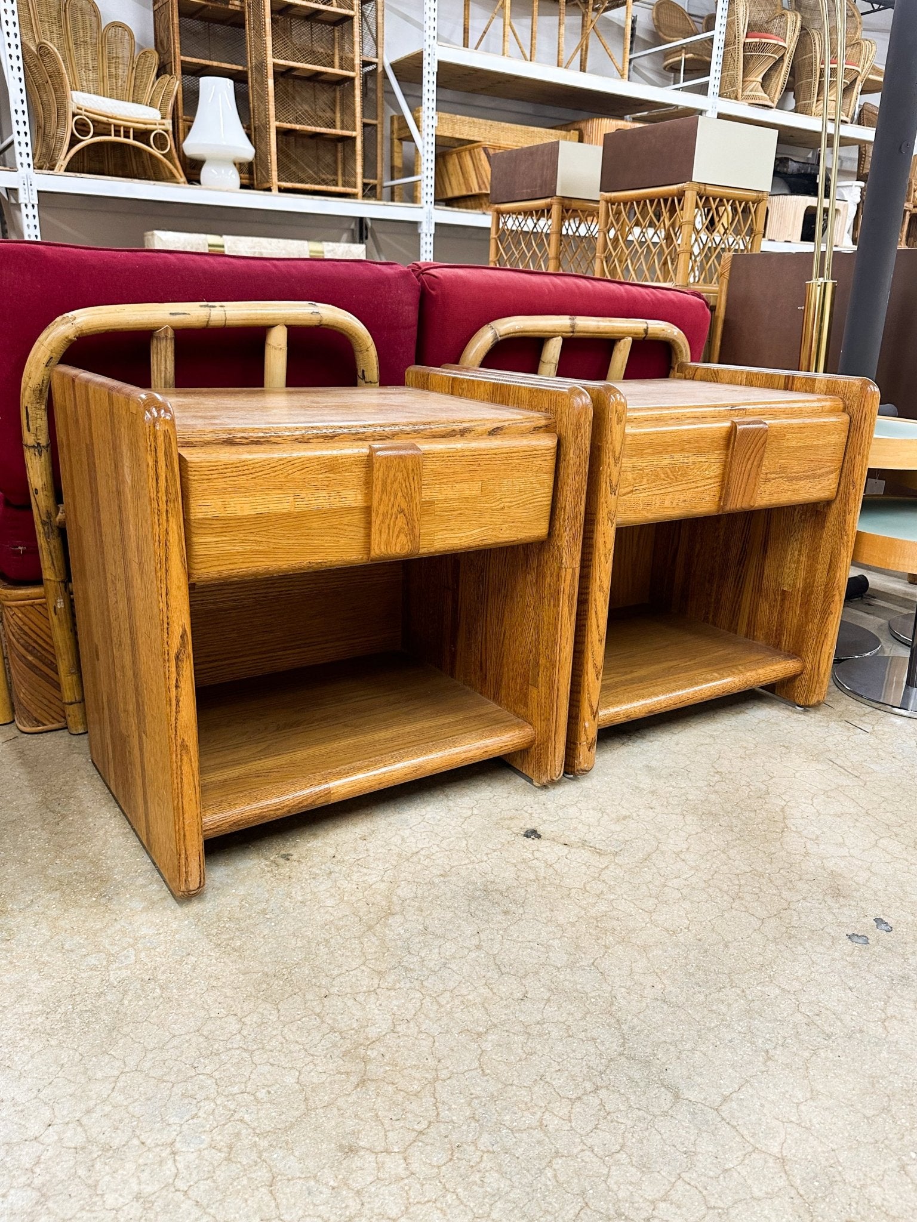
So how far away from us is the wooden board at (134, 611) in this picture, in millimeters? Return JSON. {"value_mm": 1544}
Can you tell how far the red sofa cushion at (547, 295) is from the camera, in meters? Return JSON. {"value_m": 2.254}
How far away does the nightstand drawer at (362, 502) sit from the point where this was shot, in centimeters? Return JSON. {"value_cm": 155.2}
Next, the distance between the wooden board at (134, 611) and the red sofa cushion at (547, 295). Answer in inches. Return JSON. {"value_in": 42.5}
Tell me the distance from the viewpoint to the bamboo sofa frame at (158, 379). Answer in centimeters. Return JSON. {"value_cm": 187.3}
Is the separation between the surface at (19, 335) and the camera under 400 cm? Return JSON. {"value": true}
